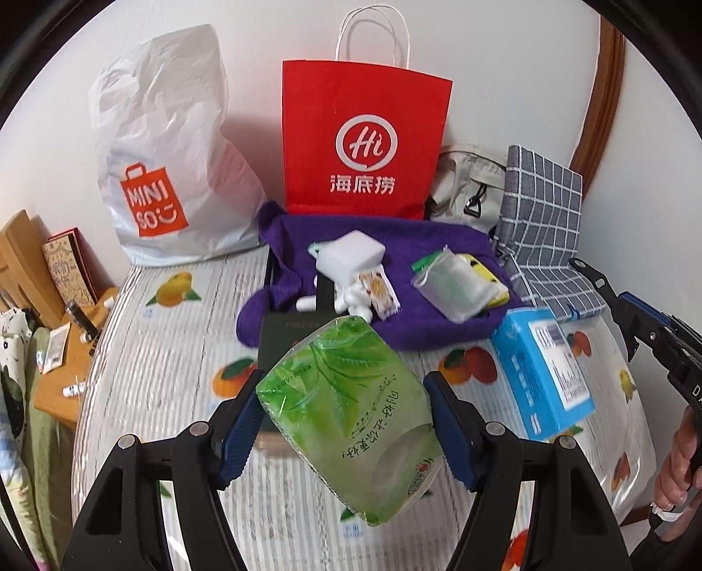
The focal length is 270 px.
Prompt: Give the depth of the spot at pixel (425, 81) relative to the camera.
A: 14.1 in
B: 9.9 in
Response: B

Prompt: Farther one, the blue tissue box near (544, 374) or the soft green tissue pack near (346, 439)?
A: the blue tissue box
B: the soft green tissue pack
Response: A

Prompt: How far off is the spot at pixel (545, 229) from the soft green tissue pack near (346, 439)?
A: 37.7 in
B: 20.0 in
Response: B

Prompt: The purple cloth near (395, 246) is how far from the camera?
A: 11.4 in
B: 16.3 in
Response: B

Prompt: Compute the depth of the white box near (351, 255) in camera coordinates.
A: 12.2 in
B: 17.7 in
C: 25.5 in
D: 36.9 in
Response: A

